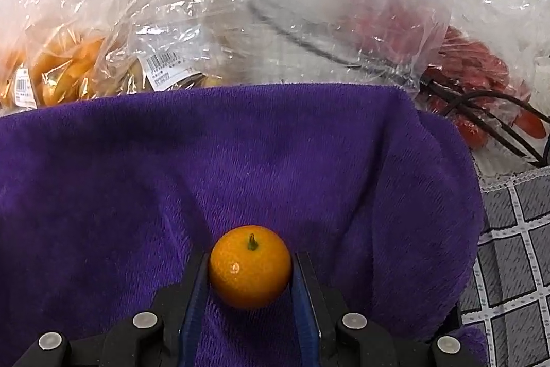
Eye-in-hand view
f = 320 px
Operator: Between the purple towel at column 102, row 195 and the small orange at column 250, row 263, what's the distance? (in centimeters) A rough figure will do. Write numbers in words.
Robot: Eleven centimetres
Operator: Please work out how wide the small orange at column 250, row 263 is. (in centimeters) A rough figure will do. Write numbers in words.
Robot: Three centimetres
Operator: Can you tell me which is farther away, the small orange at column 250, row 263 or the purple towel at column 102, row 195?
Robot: The purple towel
